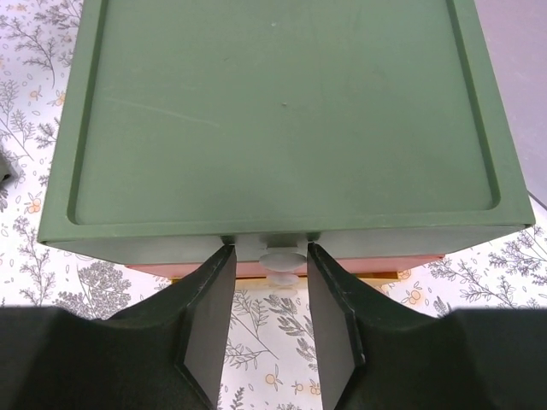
Locate the small white knob with one point. Don't guess: give 'N/A' if it isn't shown.
x=281, y=254

